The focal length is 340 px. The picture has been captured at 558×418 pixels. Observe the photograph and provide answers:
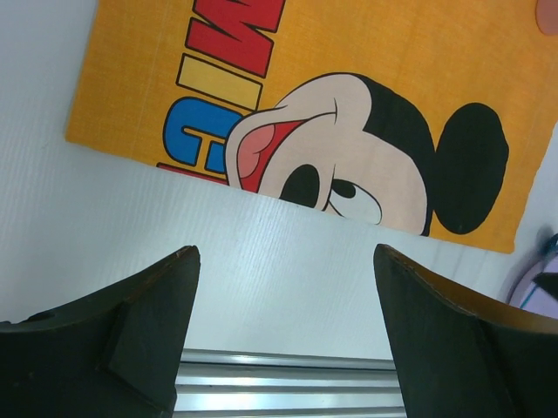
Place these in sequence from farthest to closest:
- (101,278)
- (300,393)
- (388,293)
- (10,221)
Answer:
1. (300,393)
2. (101,278)
3. (10,221)
4. (388,293)

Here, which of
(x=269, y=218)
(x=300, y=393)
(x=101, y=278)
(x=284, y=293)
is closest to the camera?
(x=101, y=278)

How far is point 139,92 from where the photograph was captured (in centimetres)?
27.5

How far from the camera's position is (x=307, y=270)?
0.371 meters

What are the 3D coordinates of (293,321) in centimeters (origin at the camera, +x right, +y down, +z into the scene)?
(1.1, 12.5, 37.8)

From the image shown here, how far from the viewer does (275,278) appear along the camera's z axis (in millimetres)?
358

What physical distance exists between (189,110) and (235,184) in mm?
77

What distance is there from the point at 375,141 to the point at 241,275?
0.658ft

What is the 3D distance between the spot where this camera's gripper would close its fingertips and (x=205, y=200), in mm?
182

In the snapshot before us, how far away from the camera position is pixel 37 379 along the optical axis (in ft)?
0.188

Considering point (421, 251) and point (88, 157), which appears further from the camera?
point (421, 251)

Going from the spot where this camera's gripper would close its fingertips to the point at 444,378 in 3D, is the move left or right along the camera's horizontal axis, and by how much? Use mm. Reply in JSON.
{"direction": "right", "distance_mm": 39}

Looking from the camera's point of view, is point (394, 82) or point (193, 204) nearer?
point (193, 204)

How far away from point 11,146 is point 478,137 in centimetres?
48.2

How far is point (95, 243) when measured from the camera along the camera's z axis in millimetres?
286

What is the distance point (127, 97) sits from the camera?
272 millimetres

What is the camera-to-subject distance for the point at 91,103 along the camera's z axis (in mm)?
263

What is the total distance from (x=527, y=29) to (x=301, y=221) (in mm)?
377

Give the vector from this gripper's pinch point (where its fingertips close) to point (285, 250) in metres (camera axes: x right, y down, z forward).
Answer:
(0.001, 0.023, 0.206)

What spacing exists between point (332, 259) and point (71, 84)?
29.2cm

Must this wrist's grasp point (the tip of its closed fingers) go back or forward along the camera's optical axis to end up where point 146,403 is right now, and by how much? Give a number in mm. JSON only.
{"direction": "back", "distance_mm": 54}

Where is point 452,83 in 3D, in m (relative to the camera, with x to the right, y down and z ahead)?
(0.197, -0.147, 0.392)

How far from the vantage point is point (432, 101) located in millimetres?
385

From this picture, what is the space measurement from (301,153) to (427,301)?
10.29 inches

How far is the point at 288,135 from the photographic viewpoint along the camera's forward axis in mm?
331

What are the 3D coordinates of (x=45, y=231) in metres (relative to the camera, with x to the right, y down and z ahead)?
(-0.191, 0.017, 0.271)

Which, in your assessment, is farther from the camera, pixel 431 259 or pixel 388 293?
pixel 431 259
